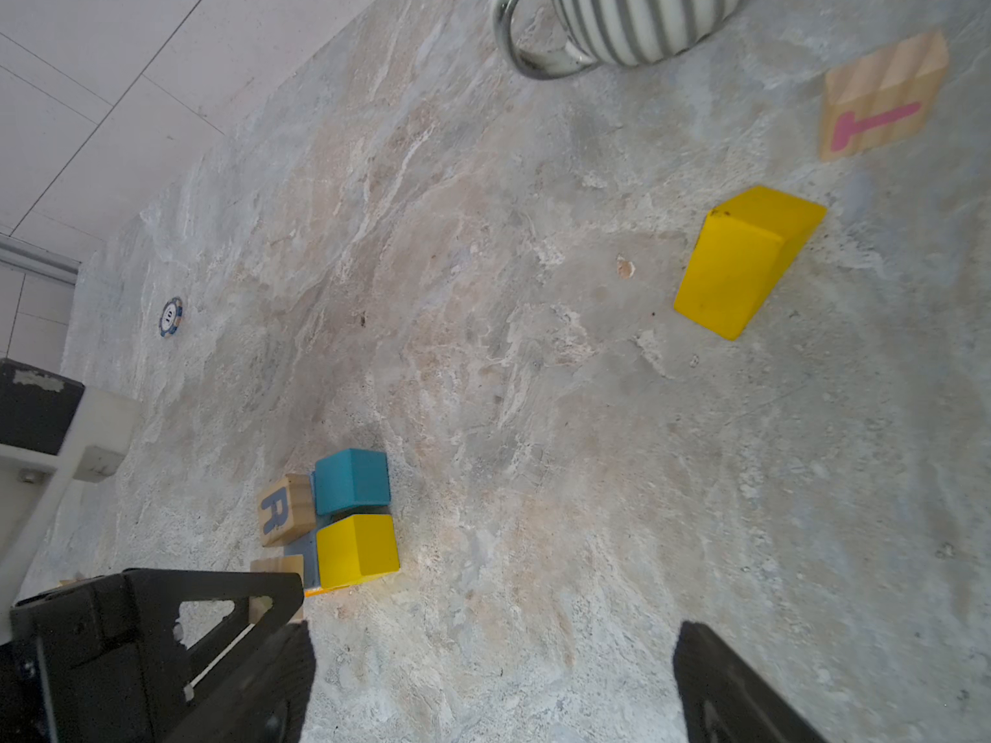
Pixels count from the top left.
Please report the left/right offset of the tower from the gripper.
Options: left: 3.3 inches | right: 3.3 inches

left: 3.3 inches

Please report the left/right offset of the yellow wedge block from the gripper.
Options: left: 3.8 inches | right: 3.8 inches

right: 3.8 inches

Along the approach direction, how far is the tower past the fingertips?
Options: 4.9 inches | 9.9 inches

4.9 inches

